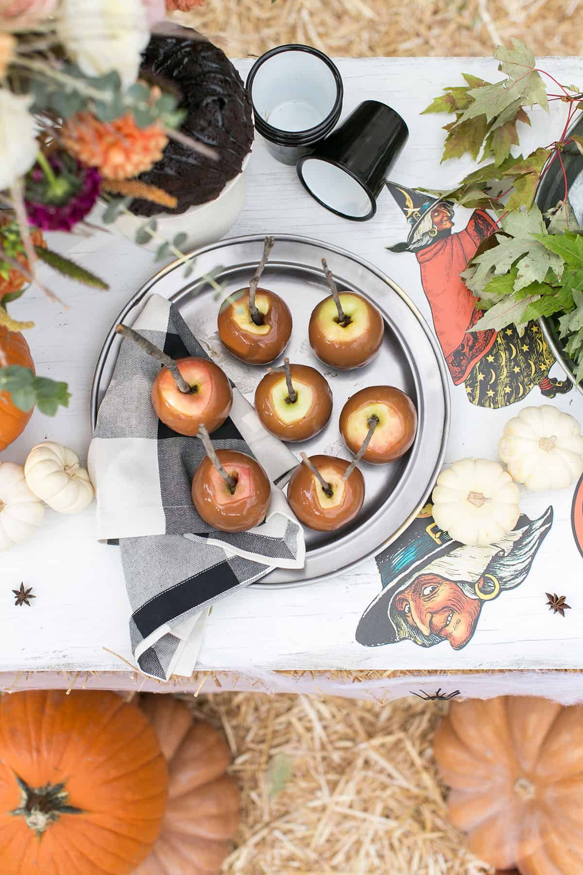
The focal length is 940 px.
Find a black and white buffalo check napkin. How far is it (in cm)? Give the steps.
Pixel: (168, 510)
Edge pixels: (149, 300), (189, 675)
Span in pixels = sqrt((189 - 149)**2 + (675 - 300)**2) = 377 px
Physical span ~ 34.5 cm
Distance from the camera = focal length * physical span / span in pixels = 940 * 34.5 / 377 = 86.0 cm
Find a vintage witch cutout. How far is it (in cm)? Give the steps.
Pixel: (458, 314)
Edge pixels: (395, 183), (519, 400)
Span in pixels = sqrt((519 - 395)**2 + (400 - 183)**2) = 250 px
Physical span ~ 24.9 cm
Distance from the camera = focal length * physical span / span in pixels = 940 * 24.9 / 250 = 93.6 cm
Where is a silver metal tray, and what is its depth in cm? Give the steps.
Pixel: (390, 368)
Edge pixels: (219, 242), (419, 510)
Span in pixels = sqrt((419 - 219)**2 + (510 - 242)**2) = 334 px
Physical span ~ 32.4 cm
Distance from the camera = focal length * physical span / span in pixels = 940 * 32.4 / 334 = 91.2 cm
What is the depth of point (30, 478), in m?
0.85
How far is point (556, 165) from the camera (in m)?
0.91
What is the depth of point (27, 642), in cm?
89.4
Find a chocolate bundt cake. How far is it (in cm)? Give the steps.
Pixel: (201, 122)
Edge pixels: (196, 204), (201, 39)
Span in pixels = sqrt((201 - 196)**2 + (204 - 39)**2) = 165 px
Physical span ~ 13.3 cm
Distance from the camera = focal length * physical span / span in pixels = 940 * 13.3 / 165 = 75.8 cm
